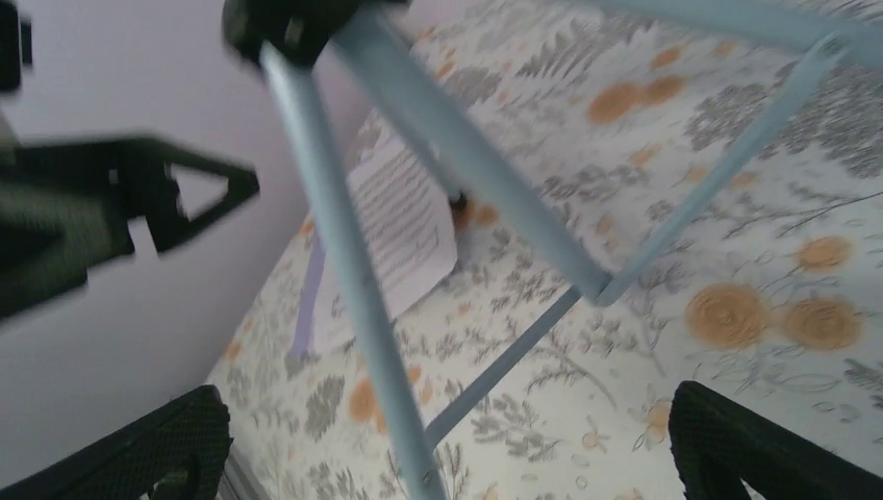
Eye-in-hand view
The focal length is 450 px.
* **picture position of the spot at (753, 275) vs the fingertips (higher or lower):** higher
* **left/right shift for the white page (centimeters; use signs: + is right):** -6
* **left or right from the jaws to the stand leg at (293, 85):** left
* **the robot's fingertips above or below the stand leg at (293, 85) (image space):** below
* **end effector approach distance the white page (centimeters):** 42
